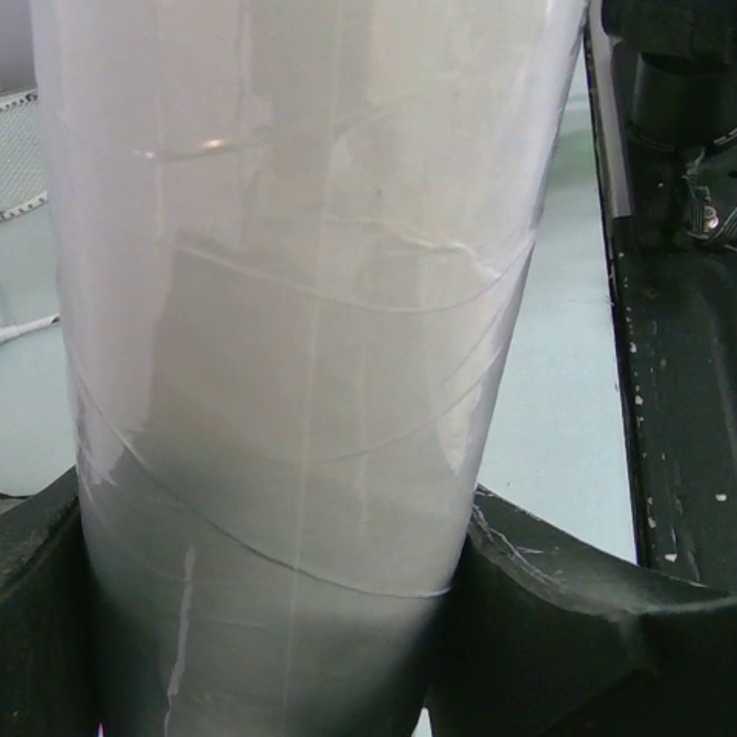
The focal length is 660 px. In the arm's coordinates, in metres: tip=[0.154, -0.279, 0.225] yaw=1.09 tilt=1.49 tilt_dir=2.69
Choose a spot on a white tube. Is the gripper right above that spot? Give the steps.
White tube: pixel (303, 142)
Going straight down, the gripper lands at: (423, 645)
Error right in the picture ≈ 0.036 m (measured in the arm's xy plane; from this camera angle, the point appears left of the landing spot)
Error up in the picture ≈ -0.023 m (measured in the arm's xy plane; from this camera angle, the point appears above the landing spot)
Picture right, in the arm's axes = (cos(yaw), sin(yaw)) = (cos(1.09), sin(1.09)) = (0.462, 0.887)
Picture up, in the arm's axes = (-sin(yaw), cos(yaw)) = (-0.887, 0.462)
Move = error right × picture right + error up × picture up = 0.036 × (0.462, 0.887) + (-0.023) × (-0.887, 0.462) = (0.037, 0.021) m
Goal = tip + move = (0.154, -0.279) + (0.037, 0.021) = (0.191, -0.258) m
Distance to move = √(0.037² + 0.021²) = 0.043 m
Lined up (within 0.02 m)? 0.043 ≥ 0.02, so no
